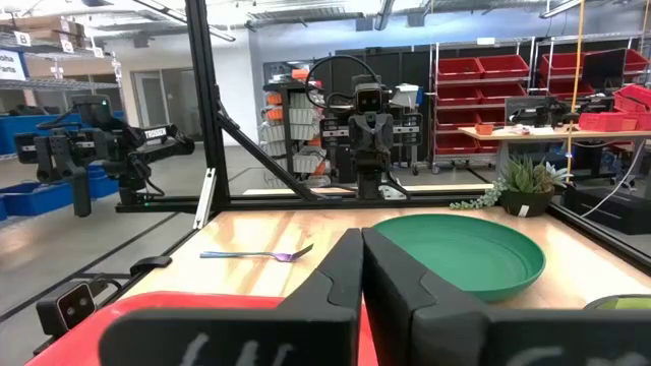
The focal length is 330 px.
[INFO] distance between point 388,327 and point 163,79 (metres): 5.7
[INFO] farther one between point 91,44 and point 581,208: point 91,44
[INFO] farther from viewpoint point 291,57 vs point 388,327: point 291,57
[INFO] estimated depth of point 300,108 (metres): 2.8
[INFO] farther from camera (point 163,79 vs point 620,63): point 163,79
